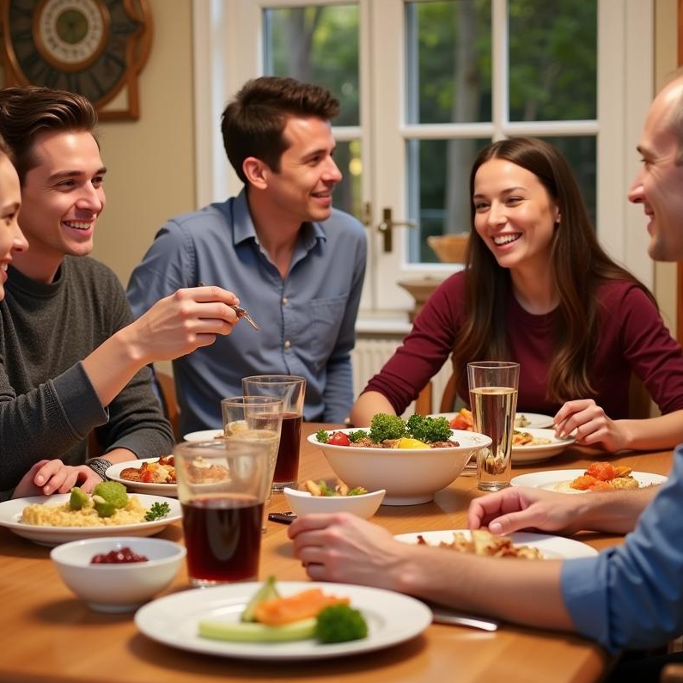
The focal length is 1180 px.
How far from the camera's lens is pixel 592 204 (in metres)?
4.02

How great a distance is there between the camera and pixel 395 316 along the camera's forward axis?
14.0ft

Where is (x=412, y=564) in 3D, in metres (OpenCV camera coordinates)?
(0.07, 0.23, 1.23)

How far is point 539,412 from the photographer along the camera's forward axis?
2.51m

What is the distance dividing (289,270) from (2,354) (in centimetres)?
109

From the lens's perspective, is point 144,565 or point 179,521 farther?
point 179,521

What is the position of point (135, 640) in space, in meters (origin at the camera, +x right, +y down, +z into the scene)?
(-0.20, 0.29, 1.14)

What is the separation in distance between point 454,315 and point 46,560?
1.42 metres

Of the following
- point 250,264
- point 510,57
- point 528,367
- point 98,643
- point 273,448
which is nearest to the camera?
point 98,643

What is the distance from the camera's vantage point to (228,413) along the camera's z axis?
5.36ft

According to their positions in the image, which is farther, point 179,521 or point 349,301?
point 349,301

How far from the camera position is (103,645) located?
1.13m

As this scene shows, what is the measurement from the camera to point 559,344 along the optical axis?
8.32 feet

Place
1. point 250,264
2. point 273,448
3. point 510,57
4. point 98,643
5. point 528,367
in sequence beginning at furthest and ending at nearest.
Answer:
point 510,57, point 250,264, point 528,367, point 273,448, point 98,643

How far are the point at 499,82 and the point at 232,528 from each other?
3106mm

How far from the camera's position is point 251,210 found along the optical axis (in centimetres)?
308

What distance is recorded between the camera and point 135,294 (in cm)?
296

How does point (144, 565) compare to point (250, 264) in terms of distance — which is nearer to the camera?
point (144, 565)

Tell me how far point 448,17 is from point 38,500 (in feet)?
9.61

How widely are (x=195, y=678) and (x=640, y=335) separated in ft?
5.43

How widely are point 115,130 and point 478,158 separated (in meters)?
2.04

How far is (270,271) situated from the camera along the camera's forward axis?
3.02 metres

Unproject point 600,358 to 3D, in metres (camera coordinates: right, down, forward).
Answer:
(0.55, 0.04, 2.51)
